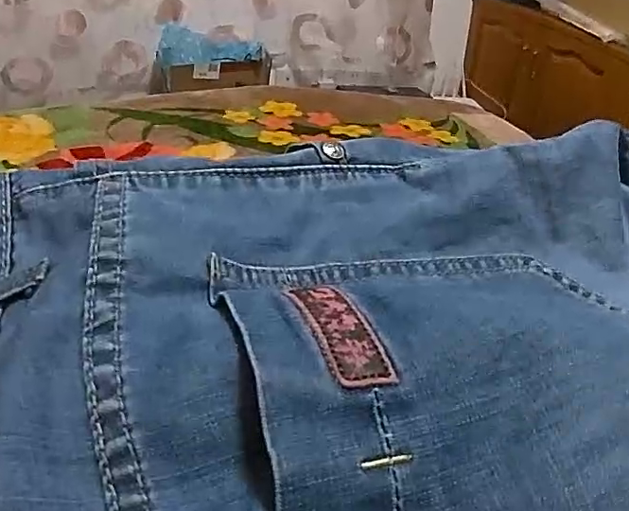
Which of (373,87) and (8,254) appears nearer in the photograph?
(8,254)

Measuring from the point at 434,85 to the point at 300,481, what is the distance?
2.278 m

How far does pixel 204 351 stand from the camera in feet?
0.503

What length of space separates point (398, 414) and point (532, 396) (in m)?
0.039

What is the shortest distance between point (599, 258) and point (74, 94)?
1.855 metres

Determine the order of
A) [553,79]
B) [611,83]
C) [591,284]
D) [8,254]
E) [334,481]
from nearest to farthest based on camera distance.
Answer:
[334,481]
[8,254]
[591,284]
[611,83]
[553,79]

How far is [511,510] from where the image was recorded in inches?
4.74

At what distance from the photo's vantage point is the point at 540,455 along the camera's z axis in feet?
0.430

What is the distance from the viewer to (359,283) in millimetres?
192

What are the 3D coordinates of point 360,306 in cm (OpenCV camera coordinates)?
(1.3, 1.4, 16.6)

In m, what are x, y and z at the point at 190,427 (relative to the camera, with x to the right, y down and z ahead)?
(-0.030, 0.042, 0.136)

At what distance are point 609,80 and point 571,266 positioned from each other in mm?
1620

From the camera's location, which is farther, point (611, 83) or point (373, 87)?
point (373, 87)

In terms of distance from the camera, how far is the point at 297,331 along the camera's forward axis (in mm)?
150

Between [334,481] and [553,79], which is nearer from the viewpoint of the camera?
[334,481]

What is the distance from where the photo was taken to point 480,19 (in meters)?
2.083

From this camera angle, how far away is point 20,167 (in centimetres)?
93.7

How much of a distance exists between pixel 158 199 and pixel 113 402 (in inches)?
3.42

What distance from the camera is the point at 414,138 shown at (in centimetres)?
118.0

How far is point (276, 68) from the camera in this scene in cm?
197.6

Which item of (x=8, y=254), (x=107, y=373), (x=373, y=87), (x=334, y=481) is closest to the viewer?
(x=334, y=481)

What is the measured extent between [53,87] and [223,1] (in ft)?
2.024

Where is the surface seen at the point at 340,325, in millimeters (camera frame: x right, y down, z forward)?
(7, 18, 155)
